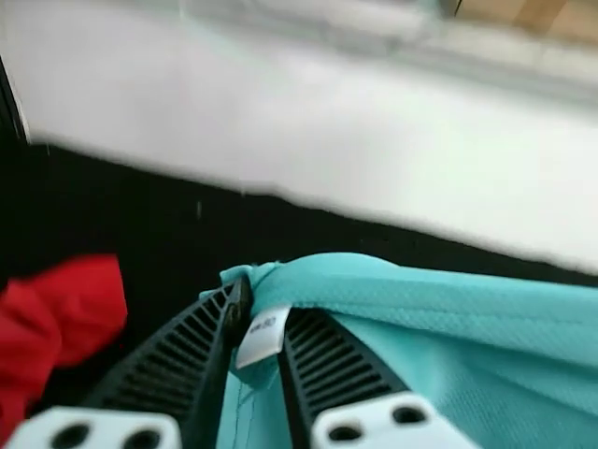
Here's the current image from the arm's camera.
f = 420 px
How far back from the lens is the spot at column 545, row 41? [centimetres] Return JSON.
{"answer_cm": 48.5}
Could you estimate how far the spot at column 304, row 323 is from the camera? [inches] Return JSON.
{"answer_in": 4.1}
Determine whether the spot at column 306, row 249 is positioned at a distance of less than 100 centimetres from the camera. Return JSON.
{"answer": true}
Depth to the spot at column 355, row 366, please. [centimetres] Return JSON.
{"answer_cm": 8.7}
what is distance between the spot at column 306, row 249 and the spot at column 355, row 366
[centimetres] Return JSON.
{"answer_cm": 52.6}
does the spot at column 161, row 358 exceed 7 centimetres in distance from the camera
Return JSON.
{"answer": true}
